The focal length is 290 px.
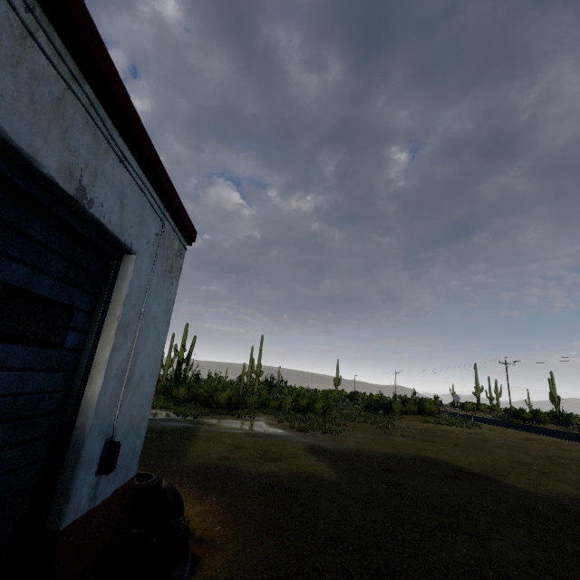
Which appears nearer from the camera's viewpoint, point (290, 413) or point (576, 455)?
point (576, 455)

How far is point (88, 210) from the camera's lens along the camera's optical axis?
220 centimetres

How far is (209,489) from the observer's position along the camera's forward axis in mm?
6281

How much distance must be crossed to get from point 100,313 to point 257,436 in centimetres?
1221

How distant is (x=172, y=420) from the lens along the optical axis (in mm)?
15492

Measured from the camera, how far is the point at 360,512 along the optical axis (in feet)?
19.1

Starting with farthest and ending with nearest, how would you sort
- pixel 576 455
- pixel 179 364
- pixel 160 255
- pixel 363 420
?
pixel 179 364
pixel 363 420
pixel 576 455
pixel 160 255

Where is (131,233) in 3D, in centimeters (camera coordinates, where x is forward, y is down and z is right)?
(286, -56, -156)

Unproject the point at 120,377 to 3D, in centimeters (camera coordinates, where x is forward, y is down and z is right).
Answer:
(296, 89, -173)

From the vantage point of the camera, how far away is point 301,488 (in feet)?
22.2

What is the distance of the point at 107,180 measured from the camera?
7.82ft

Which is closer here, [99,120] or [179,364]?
[99,120]

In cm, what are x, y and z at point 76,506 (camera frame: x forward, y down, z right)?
(246, 184, -181)

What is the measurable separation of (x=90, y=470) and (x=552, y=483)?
13.1 meters

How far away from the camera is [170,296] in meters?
4.09

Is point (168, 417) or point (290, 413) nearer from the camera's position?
point (168, 417)

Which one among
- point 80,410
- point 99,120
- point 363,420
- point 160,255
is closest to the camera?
point 99,120

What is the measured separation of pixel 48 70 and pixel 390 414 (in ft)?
103

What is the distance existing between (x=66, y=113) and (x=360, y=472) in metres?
10.1

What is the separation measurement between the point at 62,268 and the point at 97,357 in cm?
90

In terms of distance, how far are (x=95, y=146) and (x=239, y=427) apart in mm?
16107

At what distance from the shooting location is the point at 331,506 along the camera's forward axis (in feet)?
19.3

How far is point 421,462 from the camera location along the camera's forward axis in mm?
10945
